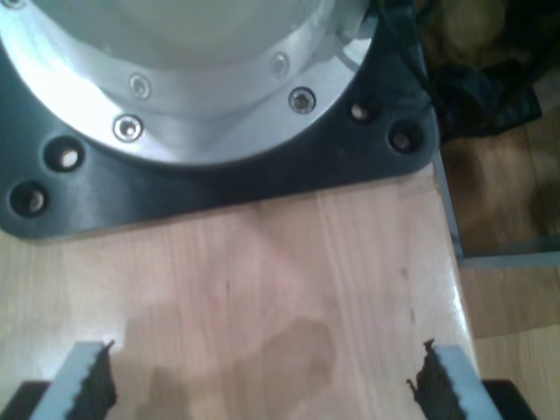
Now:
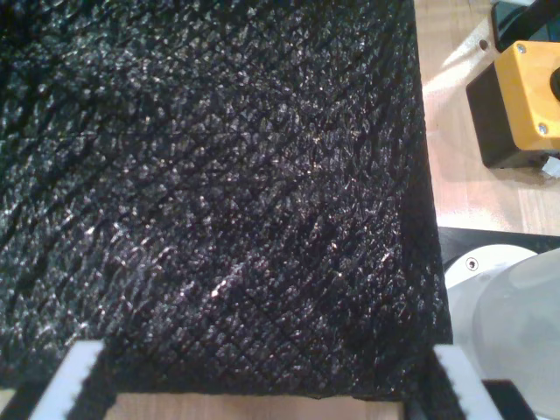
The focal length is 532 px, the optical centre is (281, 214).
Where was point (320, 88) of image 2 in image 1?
out of view
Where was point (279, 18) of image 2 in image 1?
out of view
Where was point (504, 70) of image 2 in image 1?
out of view
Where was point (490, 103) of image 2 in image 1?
out of view
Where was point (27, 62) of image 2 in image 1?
out of view
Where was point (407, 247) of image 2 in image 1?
out of view
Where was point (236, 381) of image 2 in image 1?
out of view
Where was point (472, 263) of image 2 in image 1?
out of view
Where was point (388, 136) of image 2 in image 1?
out of view
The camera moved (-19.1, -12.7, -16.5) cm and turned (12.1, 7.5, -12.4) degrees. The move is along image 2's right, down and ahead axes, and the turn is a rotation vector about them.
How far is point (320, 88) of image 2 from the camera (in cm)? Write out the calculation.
In image 1: out of view, so can't triangulate
Depth by eye ~ 26.6 cm
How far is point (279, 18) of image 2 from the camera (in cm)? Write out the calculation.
In image 1: out of view, so can't triangulate
Depth by eye ~ 27.6 cm
